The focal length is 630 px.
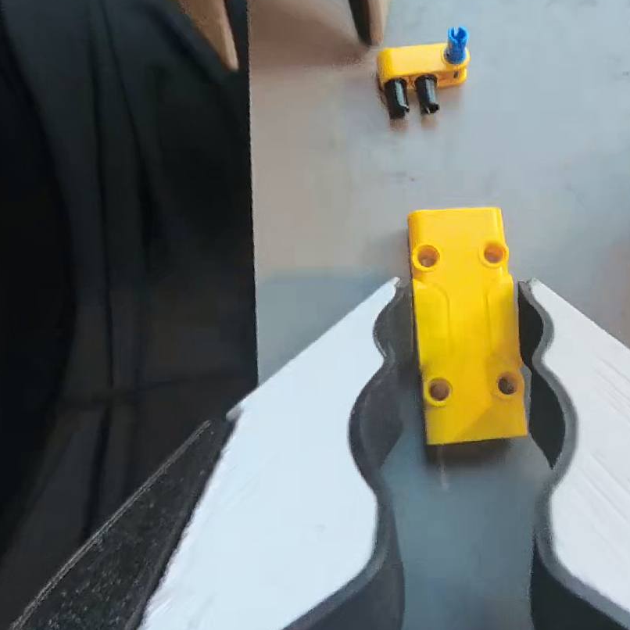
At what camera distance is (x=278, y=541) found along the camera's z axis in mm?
77

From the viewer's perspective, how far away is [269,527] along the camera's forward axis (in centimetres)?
7.9

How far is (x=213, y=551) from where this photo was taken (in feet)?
0.25

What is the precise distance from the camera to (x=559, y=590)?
65 mm

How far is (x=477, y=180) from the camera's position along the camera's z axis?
0.16m

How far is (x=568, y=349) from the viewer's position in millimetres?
102
